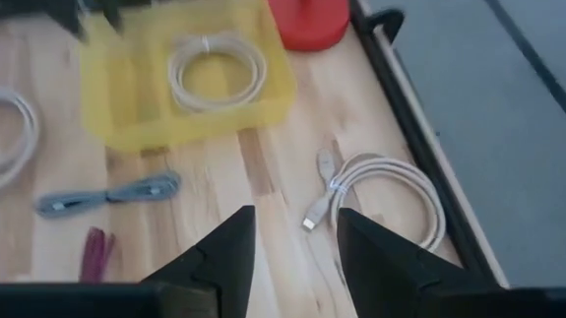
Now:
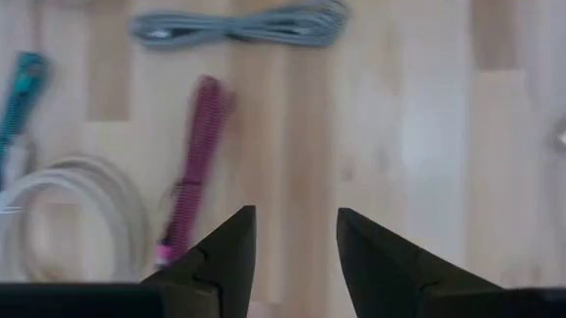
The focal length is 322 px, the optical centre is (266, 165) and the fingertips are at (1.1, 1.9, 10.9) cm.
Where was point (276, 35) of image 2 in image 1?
[139, 196]
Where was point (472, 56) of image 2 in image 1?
[252, 189]
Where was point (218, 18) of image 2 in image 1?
[99, 191]
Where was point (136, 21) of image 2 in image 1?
[38, 201]
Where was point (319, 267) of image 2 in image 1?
out of view
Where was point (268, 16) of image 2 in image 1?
[133, 185]
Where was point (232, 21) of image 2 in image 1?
[110, 191]
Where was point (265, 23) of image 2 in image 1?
[132, 190]
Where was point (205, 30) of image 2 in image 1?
[90, 199]
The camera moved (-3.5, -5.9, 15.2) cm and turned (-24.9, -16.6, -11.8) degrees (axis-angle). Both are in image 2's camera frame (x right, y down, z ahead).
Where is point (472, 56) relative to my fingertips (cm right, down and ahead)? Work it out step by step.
In image 1: (252, 189)
Lens distortion: small
Without the rotation = (252, 189) rotated by (24.9, 16.6, 11.8) degrees = (361, 49)
Shift in x = 361 − 472 = -111 px
Pixels from centre = 361 − 266 = 95 px
Depth = (focal length × move right − pixels from centre × move ahead) ÷ shift = (322 × (-3.5) − 95 × 15.2) ÷ (-111) = (-1127 − 1444) ÷ (-111) = -2571 ÷ (-111) = 23.2 cm
Right of the camera ≈ 15.1 cm
Down from the camera ≈ -8.0 cm
From the fingertips = (right, down, depth) − fingertips = (15.1, -8.0, 23.2) − (1.1, 1.9, 10.9) = (14.0, -9.9, 12.3) cm
Between the fingers? no
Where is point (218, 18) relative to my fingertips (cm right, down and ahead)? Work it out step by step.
In image 1: (99, 191)
Lens distortion: small
Without the rotation = (99, 191) rotated by (24.9, 16.6, 11.8) degrees = (210, 25)
Shift in x = 210 − 218 = -8 px, too small to triangulate
Depth ≈ 25.0 cm
Right of the camera = (x − centre x) × depth ÷ focal length = (218 − 266) × 25.0 ÷ 322 = -3.7 cm
Down from the camera = (y − centre y) × depth ÷ focal length = (18 − 165) × 25.0 ÷ 322 = -11.4 cm
From the fingertips = (right, down, depth) − fingertips = (-3.7, -11.4, 25.0) − (1.1, 1.9, 10.9) = (-4.8, -13.3, 14.1) cm
Between the fingers? no
